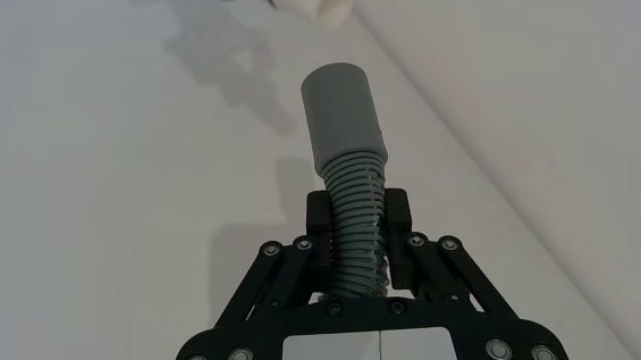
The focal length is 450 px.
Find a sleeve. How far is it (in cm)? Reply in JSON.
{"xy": [340, 110], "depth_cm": 16.9}
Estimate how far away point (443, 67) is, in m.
0.435
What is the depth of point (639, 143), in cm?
32.1
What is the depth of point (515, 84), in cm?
38.3
